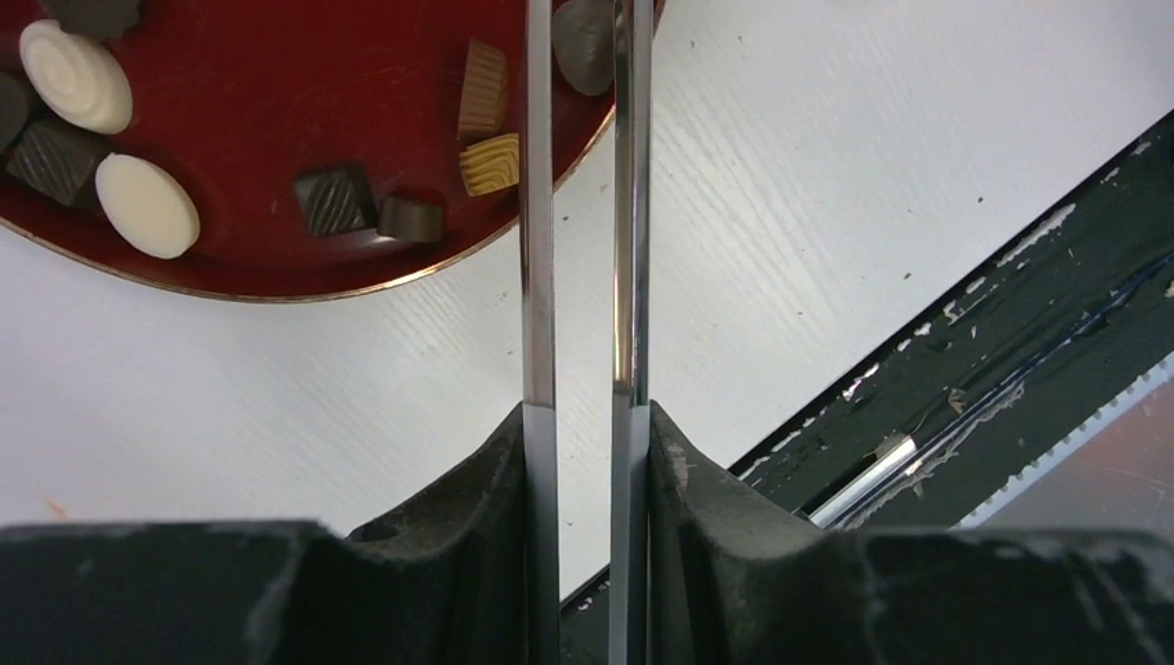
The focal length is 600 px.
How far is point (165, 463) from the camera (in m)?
0.268
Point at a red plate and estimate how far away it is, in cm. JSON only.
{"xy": [283, 86], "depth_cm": 23.1}
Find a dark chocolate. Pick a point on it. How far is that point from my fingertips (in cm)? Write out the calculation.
Where the fingertips would meet: at (588, 409), depth ≈ 14.9 cm
Dark chocolate: at (409, 218), depth ≈ 22.9 cm
Ahead = object depth - fingertip depth = 22.9 - 14.9 = 8.0 cm
Right of the fingertips ≈ -7.0 cm
Down from the fingertips ≈ -6.3 cm
Distance = sqrt(ahead^2 + right^2 + down^2) = sqrt(8.0^2 + (-7.0)^2 + (-6.3)^2) = 12.4 cm
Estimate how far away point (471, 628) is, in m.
0.060
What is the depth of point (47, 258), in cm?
23.8
